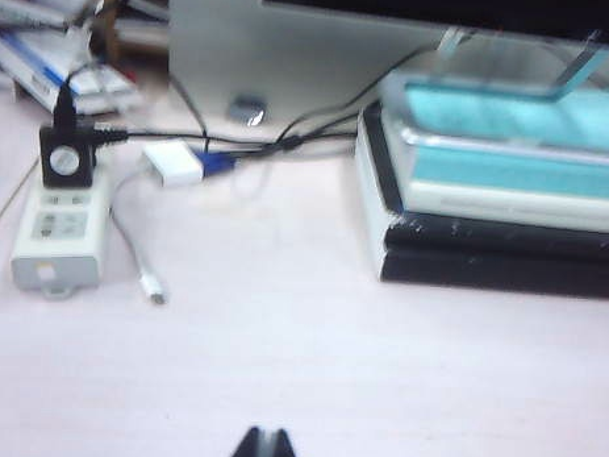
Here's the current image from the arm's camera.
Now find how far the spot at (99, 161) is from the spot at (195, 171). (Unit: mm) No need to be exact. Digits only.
89
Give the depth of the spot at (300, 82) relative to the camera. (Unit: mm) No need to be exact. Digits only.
686
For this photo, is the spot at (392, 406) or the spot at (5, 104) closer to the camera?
spot at (392, 406)
